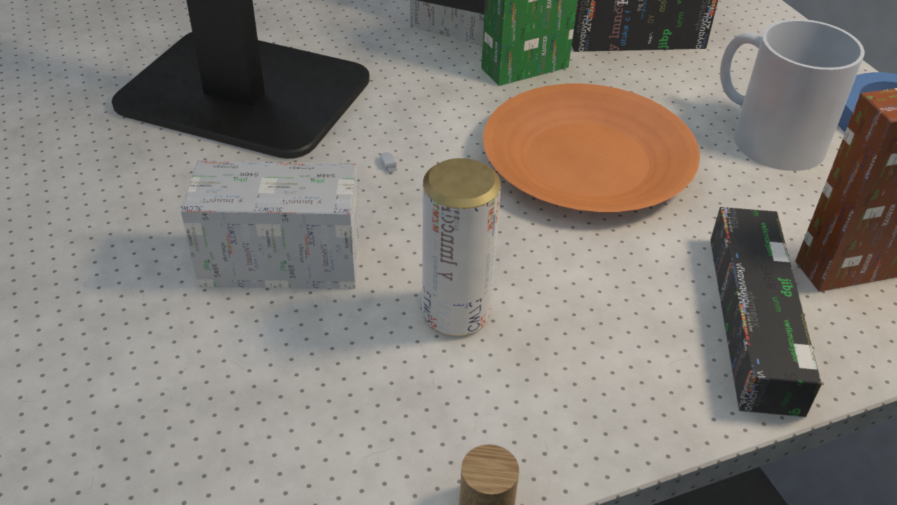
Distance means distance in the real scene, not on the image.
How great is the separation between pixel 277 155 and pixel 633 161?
0.33 metres

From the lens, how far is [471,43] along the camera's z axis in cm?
100.9

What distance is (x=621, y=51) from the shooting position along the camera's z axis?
1.00 metres

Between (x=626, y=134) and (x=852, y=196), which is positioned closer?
(x=852, y=196)

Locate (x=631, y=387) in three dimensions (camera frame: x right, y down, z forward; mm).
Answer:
(133, 98, 658)

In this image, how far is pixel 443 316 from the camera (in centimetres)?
67.3

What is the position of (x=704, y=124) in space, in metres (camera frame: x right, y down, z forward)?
(0.255, -0.127, 0.905)

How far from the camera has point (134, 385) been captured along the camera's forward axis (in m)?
0.65

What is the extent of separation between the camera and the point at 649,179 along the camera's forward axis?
0.83 meters

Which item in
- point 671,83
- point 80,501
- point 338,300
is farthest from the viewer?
point 671,83

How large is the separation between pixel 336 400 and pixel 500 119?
1.142 ft

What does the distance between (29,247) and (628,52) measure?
63.9 centimetres

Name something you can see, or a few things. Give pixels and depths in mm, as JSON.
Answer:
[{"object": "mug", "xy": [792, 92], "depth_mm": 800}, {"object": "can", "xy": [459, 245], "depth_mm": 622}]

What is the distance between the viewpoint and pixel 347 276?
0.71 m

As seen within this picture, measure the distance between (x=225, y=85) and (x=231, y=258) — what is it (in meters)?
0.26

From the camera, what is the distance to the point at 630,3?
96.6cm

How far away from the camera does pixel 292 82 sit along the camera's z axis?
0.92m

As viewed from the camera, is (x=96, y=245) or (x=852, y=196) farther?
(x=96, y=245)
